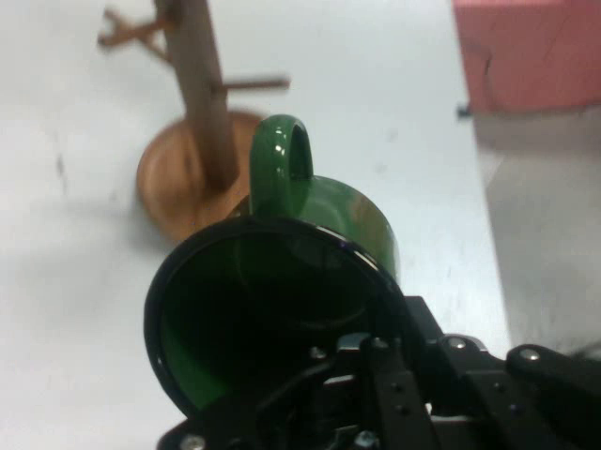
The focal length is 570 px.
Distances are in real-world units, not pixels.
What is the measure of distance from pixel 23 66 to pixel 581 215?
106.5cm

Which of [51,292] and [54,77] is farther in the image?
[54,77]

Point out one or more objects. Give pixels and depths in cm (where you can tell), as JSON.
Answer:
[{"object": "green mug", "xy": [282, 308]}, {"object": "mug tree", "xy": [197, 122], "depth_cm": 40.8}]

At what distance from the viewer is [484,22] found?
3.555 feet

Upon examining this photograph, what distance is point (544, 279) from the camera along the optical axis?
43.89 inches

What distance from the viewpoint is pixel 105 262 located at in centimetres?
48.5

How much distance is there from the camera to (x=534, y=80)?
1238 millimetres

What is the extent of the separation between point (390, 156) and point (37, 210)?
12.78 inches

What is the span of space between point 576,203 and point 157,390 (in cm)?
104.4

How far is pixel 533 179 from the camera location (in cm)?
122.7

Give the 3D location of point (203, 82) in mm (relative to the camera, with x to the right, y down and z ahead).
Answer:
(-64, -93, 372)

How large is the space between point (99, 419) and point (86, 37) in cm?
39.6

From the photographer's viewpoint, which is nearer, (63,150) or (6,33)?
(63,150)

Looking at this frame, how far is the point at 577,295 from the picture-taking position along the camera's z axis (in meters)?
1.102

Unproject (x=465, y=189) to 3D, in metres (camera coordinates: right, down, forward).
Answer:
(0.151, -0.032, 0.523)

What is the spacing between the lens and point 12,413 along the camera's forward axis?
42.7 centimetres

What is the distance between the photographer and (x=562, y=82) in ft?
4.100

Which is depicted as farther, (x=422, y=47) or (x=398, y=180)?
(x=422, y=47)
